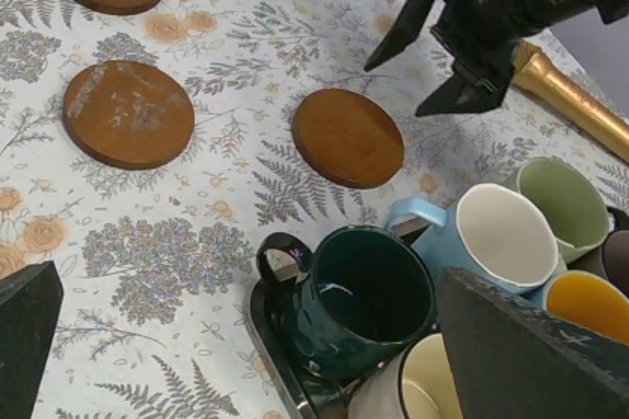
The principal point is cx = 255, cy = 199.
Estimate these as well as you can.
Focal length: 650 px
**Question:** Where in 3D space is the dark green cup, relative to the camera? Use the camera axes x forward, y left, z up and give the answer in cm.
**Answer:** (50.0, -7.8, -8.1)

**Question:** Give me the signed offset of the gold microphone from the camera along each of the axes x forward, y left, z up, in cm.
**Answer:** (71.6, -31.4, 13.4)

